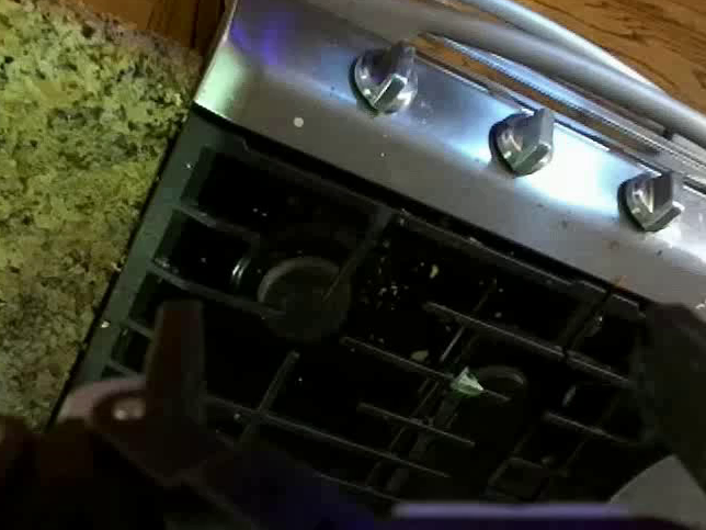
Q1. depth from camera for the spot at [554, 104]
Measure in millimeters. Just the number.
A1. 799

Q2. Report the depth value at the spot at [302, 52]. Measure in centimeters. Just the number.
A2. 59.6

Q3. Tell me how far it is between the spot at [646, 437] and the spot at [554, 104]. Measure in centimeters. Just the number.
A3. 33.4

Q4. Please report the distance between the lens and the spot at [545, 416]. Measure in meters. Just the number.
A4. 0.786

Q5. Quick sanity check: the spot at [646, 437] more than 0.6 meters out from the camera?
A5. yes

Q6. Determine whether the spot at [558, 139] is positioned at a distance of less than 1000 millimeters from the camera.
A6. yes

